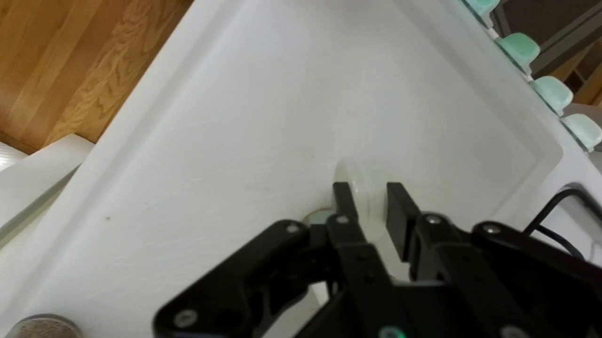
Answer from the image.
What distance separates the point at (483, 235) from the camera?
11.7 cm

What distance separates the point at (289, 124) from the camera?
21.8 cm

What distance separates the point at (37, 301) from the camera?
21.7 cm

